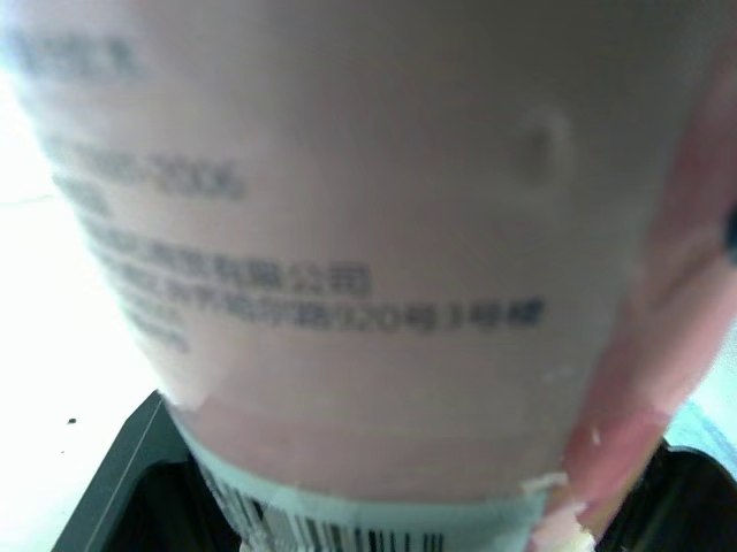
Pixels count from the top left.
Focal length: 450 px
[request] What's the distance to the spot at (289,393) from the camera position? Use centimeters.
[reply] 5.3 centimeters.
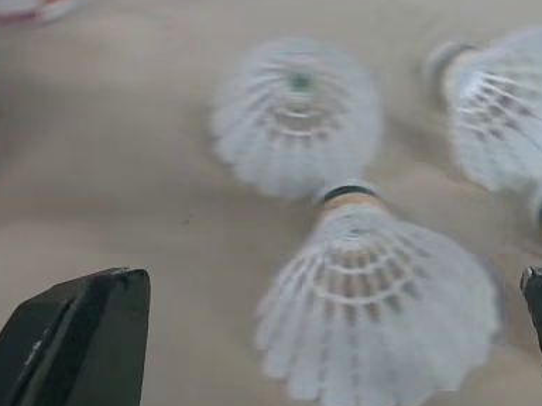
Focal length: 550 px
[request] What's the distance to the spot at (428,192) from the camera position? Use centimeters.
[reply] 22.2 centimeters.
